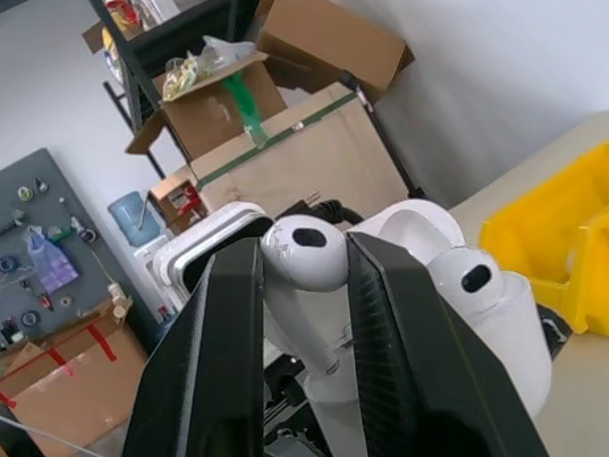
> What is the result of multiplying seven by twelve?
Seven multiplied by twelve equals eighty-four.
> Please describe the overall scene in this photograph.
The photograph is a tilted view of a cluttered workspace, with a dark gripper holding a white earbud in the foreground. A second white earbud and other white items lie close by, next to a yellow bin. Cardboard boxes, a dark shelf and a grey panel hung with small objects are visible in the background.
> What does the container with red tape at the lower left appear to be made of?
It appears to be made of cardboard.
> is pixel x=231, y=188 nearer to camera compared to the earbuds located at x=305, y=242
Answer yes or no.
no
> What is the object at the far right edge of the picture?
A yellow plastic bin
> If I'm looking through this camera, how far away is pixel x=267, y=130, in centimetres?
108.0
> camera to the case located at x=492, y=309 distance pls
[centimetres]
10.4
